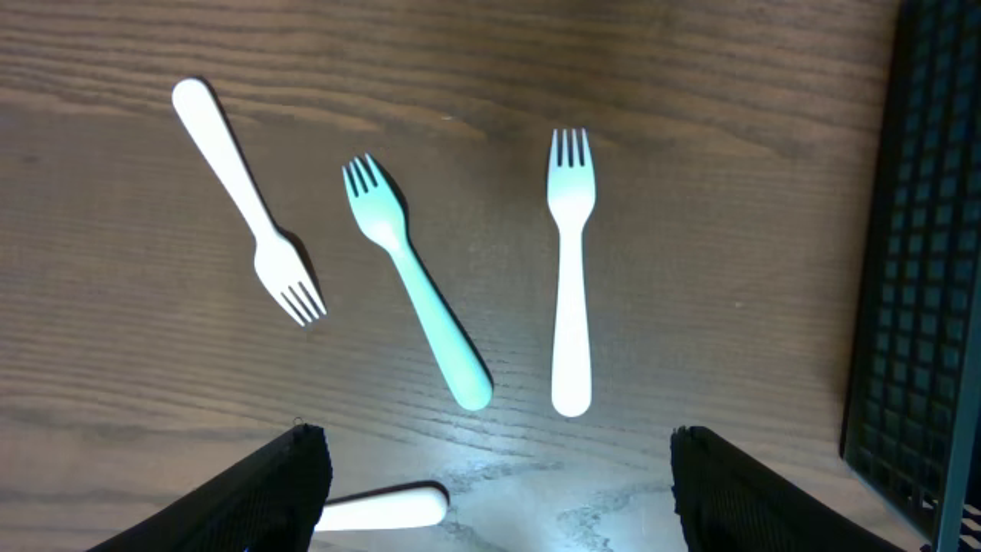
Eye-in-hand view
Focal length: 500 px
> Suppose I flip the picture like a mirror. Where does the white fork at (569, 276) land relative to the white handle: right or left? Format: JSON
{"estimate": "left"}
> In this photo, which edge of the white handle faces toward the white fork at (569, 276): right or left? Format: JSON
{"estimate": "right"}
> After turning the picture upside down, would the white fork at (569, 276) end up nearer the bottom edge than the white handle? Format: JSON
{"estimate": "yes"}
